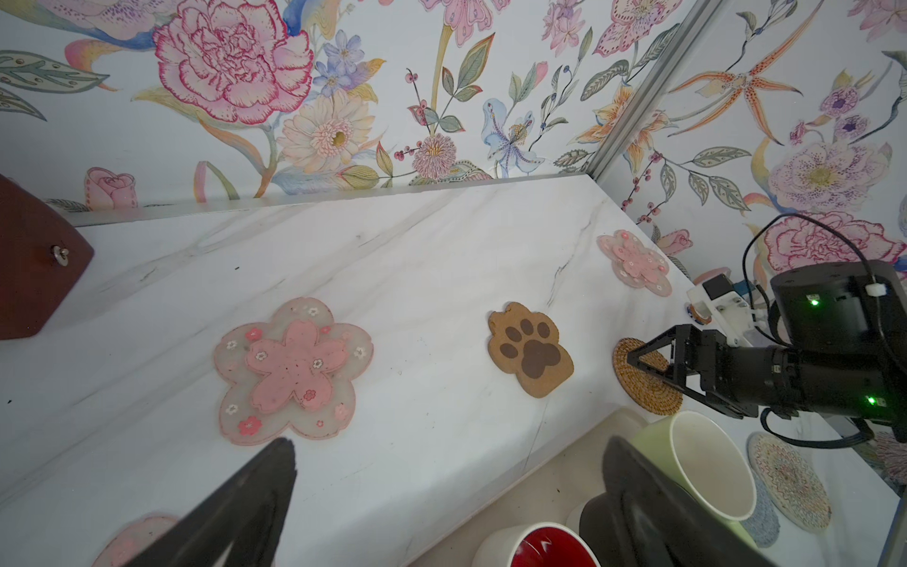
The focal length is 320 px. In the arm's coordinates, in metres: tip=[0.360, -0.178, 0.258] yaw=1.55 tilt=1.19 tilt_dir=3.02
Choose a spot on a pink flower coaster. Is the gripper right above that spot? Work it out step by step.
Pink flower coaster: at (291, 363)
Spot straight below the gripper: (373, 533)
Offset right in the image ≈ -0.107 m
Offset up in the image ≈ 0.134 m
Image right, in the arm's axes = (cos(yaw), sin(yaw)) = (cos(1.55), sin(1.55)) = (0.021, 1.000)
Image up, in the arm's axes = (-sin(yaw), cos(yaw)) = (-1.000, 0.021)
Move = offset right × image right + offset up × image up = -0.107 × (0.021, 1.000) + 0.134 × (-1.000, 0.021) = (-0.136, -0.104) m
Target = tip + move = (0.360, -0.178) + (-0.136, -0.104) = (0.224, -0.282) m
Distance to move = √((-0.136)² + (-0.104)²) = 0.171 m
Lined up (within 0.02 m)? 0.171 ≥ 0.02, so no
